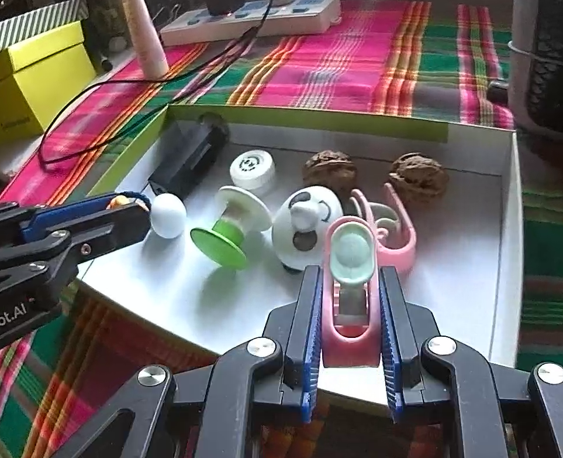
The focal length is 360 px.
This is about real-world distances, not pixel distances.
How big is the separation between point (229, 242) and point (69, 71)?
0.446 meters

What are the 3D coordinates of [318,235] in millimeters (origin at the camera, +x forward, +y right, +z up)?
(166, 17, -3)

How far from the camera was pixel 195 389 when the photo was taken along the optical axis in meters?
0.076

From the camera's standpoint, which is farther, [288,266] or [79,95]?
[79,95]

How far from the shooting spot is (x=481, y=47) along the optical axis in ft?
0.908

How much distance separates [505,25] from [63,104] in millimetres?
582

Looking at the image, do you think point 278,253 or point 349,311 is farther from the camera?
point 278,253

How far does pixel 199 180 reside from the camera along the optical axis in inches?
9.43

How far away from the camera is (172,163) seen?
220mm

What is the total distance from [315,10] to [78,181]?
0.304m

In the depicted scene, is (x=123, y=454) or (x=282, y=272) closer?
(x=123, y=454)

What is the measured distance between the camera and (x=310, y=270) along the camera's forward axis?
0.117 metres

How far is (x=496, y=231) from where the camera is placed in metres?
0.159

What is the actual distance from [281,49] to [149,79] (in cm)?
15.4

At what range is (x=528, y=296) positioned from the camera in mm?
137

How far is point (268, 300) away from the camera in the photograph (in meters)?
0.174

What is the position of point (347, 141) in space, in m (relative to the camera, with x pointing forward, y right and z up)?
(0.206, 0.039, 0.052)

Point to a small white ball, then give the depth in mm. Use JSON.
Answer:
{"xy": [168, 216], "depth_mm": 201}
